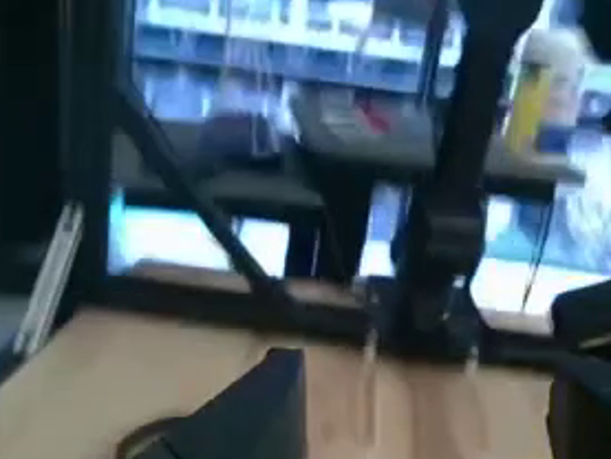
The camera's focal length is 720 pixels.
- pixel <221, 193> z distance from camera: 43 inches.
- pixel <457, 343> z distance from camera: 29 inches.
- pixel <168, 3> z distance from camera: 136 inches.
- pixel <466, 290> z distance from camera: 30 inches.
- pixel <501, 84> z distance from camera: 26 inches.
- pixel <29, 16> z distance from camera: 98 inches.
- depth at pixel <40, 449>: 21 inches.
